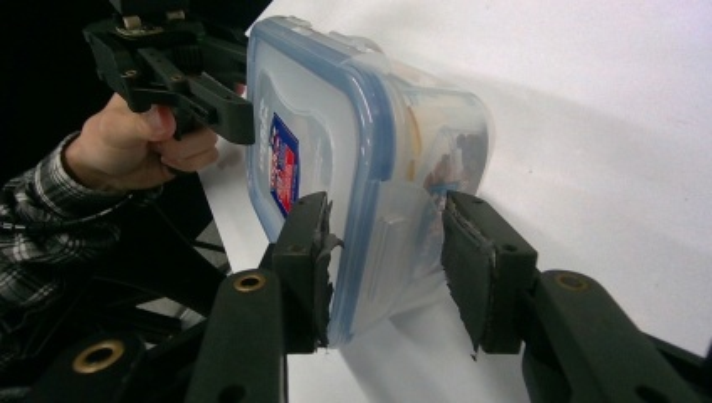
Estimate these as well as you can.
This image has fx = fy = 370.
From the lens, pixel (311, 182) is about 0.13 meters away.
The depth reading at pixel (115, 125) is 0.23 meters.
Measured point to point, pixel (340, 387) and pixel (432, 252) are 0.08 meters apart.
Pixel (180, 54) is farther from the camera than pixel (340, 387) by 0.07 meters.
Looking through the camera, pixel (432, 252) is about 0.12 meters away.
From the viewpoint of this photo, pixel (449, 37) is 0.22 meters away.
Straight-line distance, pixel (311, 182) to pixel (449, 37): 0.15 meters.
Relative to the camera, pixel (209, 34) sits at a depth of 0.23 meters.
